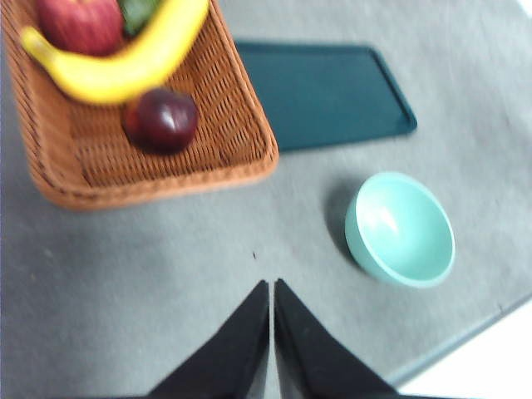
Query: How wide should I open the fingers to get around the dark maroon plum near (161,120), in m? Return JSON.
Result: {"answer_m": 0.065}
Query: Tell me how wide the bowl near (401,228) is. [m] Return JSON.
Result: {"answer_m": 0.117}
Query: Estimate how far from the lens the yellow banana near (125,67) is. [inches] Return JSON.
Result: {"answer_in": 13.2}
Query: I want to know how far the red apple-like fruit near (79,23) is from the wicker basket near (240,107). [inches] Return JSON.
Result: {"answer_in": 6.0}
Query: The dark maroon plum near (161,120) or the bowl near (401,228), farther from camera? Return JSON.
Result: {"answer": "bowl"}
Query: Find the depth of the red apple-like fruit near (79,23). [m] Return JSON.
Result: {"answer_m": 0.317}
